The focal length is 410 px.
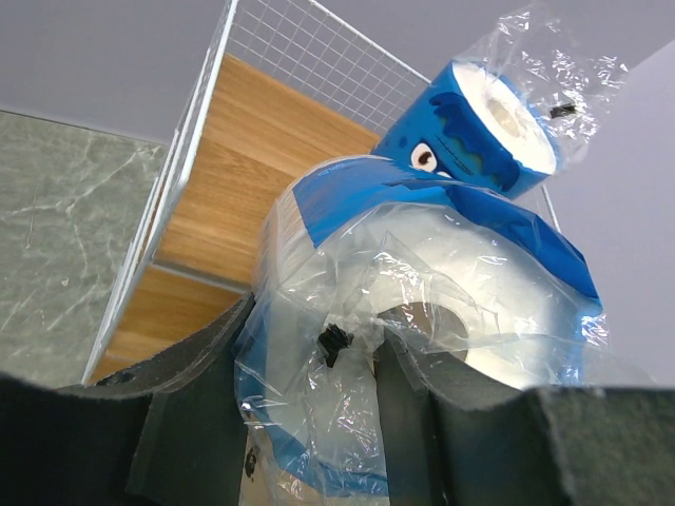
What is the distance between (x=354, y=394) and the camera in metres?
0.13

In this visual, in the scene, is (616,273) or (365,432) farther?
(616,273)

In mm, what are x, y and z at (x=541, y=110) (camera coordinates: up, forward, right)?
(105, 295, 148)

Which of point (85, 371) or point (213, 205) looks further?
point (85, 371)

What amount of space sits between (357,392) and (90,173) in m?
0.67

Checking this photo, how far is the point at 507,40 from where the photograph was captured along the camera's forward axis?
26.0 cm

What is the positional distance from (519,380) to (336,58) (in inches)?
23.02

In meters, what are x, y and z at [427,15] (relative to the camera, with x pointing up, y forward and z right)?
(0.355, 0.604, 0.135)

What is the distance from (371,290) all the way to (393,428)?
0.146 feet

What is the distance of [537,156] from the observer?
0.28 metres

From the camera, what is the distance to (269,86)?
323mm

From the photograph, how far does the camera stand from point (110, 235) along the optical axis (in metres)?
0.62

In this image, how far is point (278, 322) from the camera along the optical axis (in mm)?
124

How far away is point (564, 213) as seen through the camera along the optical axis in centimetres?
83.3

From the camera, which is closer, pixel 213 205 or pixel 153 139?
pixel 213 205

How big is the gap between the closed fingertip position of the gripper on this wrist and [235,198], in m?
0.13

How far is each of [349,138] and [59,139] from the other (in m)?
0.54

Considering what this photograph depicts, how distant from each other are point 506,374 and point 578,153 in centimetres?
22.1

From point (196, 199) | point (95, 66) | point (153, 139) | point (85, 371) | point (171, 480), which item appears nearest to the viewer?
point (171, 480)

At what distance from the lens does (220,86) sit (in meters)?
0.29

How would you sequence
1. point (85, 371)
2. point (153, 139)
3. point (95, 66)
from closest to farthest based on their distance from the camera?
1. point (85, 371)
2. point (95, 66)
3. point (153, 139)

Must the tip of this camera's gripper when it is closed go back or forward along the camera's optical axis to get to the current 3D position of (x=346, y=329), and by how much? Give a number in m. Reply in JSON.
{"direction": "back", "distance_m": 0.023}

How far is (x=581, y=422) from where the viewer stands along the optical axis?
0.03 metres

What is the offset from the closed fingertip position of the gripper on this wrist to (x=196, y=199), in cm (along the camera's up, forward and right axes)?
(5.0, 9.2, -7.6)

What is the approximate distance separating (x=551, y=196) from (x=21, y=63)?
3.098 feet

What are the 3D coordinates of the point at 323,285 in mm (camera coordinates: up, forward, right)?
(-9, 128, -4)

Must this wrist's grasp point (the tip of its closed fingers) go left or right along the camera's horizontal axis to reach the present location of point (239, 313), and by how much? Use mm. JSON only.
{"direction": "left", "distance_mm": 22}
